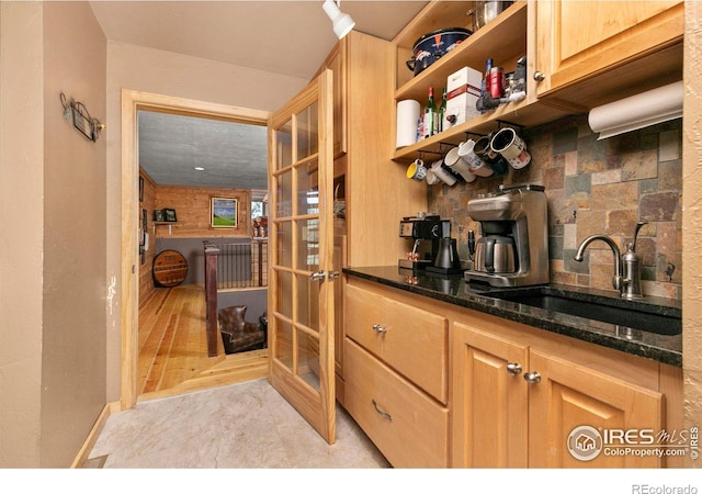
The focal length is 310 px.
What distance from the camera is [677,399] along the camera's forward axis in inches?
21.5

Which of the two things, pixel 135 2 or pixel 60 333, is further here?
pixel 135 2

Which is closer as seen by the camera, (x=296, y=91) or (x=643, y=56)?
(x=643, y=56)

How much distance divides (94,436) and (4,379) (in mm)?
767

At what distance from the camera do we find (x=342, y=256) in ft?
6.09

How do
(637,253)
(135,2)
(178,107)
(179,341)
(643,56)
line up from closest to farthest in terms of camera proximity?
(643,56) → (637,253) → (135,2) → (178,107) → (179,341)

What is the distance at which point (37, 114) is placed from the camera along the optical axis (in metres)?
1.13

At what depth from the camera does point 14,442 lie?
1112 millimetres

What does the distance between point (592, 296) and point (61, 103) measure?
221 cm

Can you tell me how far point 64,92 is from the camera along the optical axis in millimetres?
1313

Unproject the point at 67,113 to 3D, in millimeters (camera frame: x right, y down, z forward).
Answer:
(-1214, -571, 1312)

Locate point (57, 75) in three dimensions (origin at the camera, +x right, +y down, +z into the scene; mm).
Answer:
(-1199, -701, 1252)

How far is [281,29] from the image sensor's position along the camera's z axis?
182 cm

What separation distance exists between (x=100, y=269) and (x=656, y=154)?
2637 millimetres

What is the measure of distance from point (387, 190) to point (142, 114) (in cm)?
284

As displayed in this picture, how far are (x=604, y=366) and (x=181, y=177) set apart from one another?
7478mm

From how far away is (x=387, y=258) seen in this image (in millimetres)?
1899

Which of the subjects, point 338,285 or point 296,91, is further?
point 296,91

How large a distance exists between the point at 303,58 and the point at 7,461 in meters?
2.48

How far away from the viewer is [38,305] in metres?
1.14

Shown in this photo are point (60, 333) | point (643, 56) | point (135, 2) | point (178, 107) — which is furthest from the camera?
point (178, 107)

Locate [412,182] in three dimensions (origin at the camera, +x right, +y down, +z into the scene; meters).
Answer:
(0.40, -0.41, 1.97)

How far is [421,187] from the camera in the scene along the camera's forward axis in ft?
6.54
